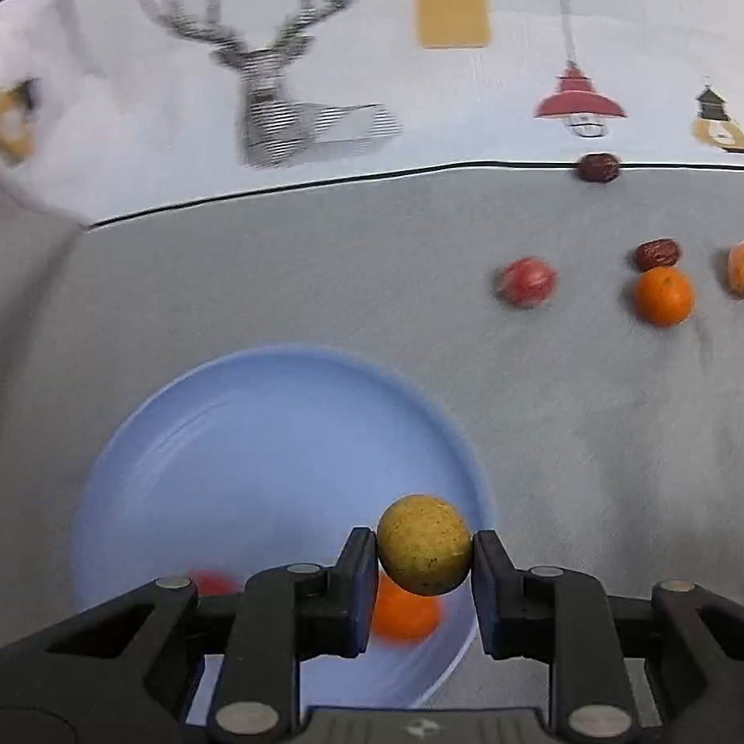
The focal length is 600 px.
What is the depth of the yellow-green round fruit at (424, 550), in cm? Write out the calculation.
Physical size ≈ 2.5 cm
Endpoints: (424, 495), (424, 595)
Apparent size = 595 - 495 = 100 px
Distance = focal length × physical size / apparent size = 600 × 2.5 / 100 = 15.0 cm
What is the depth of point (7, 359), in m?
0.290
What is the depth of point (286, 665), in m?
0.072
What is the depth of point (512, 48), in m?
0.429
